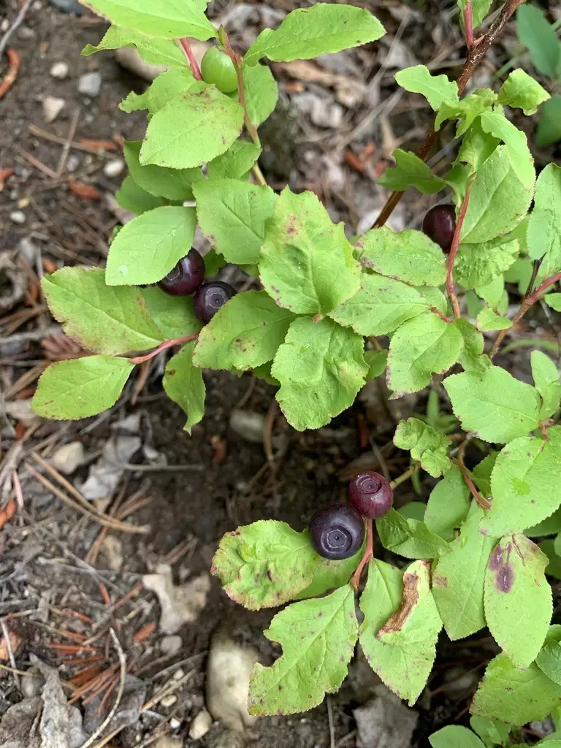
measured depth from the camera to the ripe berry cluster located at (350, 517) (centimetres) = 15.4
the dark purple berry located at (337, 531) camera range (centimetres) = 15.2
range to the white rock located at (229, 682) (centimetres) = 17.9
